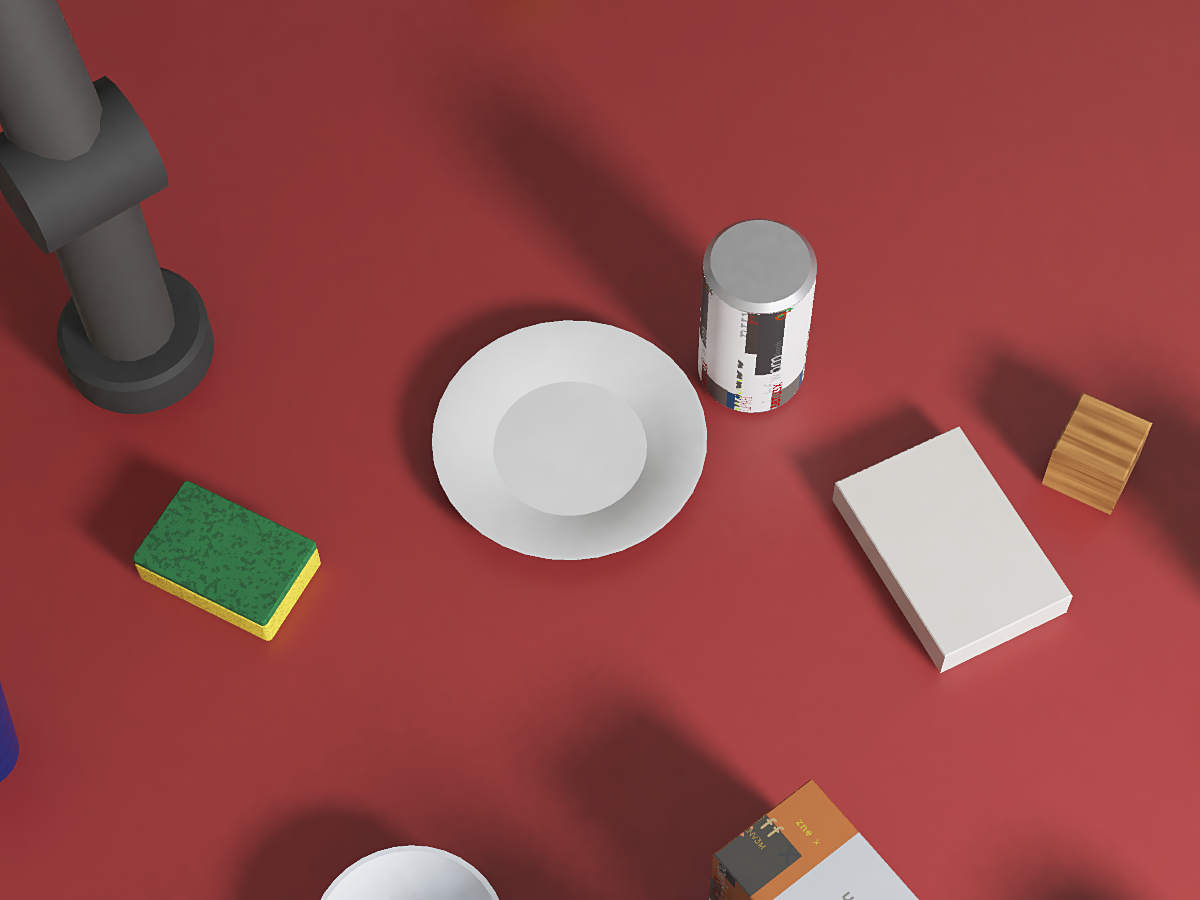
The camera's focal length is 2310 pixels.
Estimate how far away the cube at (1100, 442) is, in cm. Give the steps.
Real size ≈ 5.9 cm
Edges: (1075, 498), (1116, 407)
Apparent size = sqrt((1116 - 1075)^2 + (498 - 407)^2) = 100 px
Distance from the camera = focal length * real size / apparent size = 2310 * 5.9 / 100 = 136.3 cm
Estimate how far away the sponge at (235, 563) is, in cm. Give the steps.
Real size ≈ 9.6 cm
Edges: (155, 524), (299, 595)
Apparent size = sqrt((299 - 155)^2 + (595 - 524)^2) = 161 px
Distance from the camera = focal length * real size / apparent size = 2310 * 9.6 / 161 = 137.7 cm
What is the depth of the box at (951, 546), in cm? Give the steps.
Real size ≈ 13.0 cm
Edges: (894, 456), (1009, 639)
Apparent size = sqrt((1009 - 894)^2 + (639 - 456)^2) = 216 px
Distance from the camera = focal length * real size / apparent size = 2310 * 13.0 / 216 = 139.0 cm
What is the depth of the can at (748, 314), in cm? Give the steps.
Real size ≈ 6.4 cm
Edges: (701, 311), (810, 320)
Apparent size = sqrt((810 - 701)^2 + (320 - 311)^2) = 109 px
Distance from the camera = focal length * real size / apparent size = 2310 * 6.4 / 109 = 135.6 cm
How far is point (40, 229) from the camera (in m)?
1.246
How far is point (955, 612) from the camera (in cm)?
133.3
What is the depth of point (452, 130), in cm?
153.4
